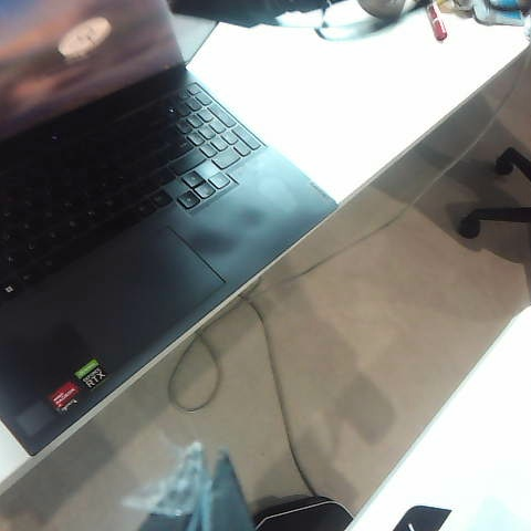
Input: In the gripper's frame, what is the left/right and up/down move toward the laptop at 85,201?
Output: 145 mm left, 87 mm down
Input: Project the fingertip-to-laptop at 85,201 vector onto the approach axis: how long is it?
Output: 353 mm
